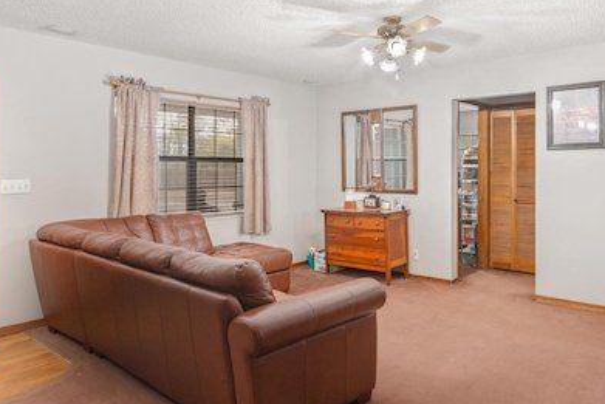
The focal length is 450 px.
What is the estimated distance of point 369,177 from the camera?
233 inches

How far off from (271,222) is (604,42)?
4249mm

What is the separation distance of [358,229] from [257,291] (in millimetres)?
3344

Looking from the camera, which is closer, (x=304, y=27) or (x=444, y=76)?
(x=304, y=27)

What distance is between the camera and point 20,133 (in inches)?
162

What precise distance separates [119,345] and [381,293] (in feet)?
5.60

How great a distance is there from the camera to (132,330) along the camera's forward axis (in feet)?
9.47

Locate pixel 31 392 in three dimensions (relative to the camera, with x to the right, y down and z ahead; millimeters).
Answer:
(-1598, 1125, 3041)

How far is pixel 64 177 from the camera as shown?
4.35m

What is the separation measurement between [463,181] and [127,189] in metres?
4.23

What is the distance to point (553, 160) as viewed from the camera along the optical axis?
4.20 m

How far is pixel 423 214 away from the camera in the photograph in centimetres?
536

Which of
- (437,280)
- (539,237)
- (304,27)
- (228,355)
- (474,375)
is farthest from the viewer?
(437,280)

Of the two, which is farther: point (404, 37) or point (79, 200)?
point (79, 200)

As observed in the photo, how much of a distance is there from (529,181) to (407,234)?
166 centimetres

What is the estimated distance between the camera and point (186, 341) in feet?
7.93

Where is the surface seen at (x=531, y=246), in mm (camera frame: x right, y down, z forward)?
(2888, 562, 5416)

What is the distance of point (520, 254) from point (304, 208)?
294 cm

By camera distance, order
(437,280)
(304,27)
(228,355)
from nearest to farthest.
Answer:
1. (228,355)
2. (304,27)
3. (437,280)

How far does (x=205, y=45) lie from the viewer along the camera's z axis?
4365mm

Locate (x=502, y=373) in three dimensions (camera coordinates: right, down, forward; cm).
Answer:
(131, 112, 291)

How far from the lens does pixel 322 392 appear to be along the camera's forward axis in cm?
235

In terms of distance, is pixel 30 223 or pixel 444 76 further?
pixel 444 76
